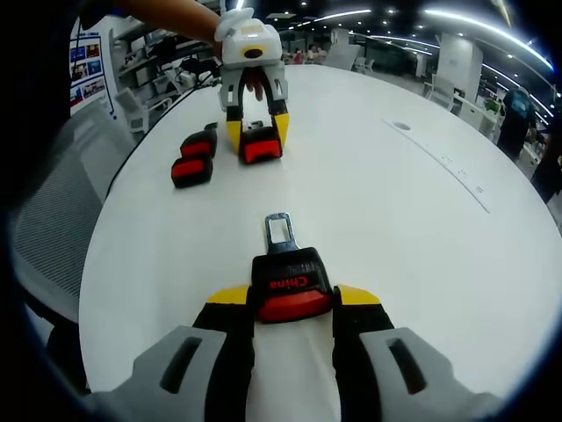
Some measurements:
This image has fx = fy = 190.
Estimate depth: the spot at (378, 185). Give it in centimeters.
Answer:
19.2 centimeters
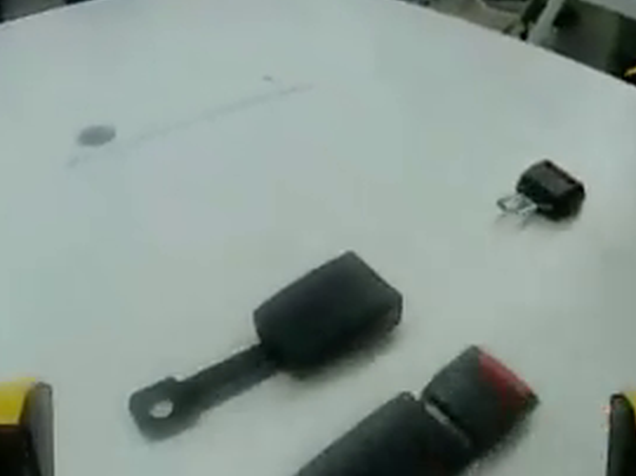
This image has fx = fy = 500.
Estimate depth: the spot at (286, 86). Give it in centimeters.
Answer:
58.3 centimeters
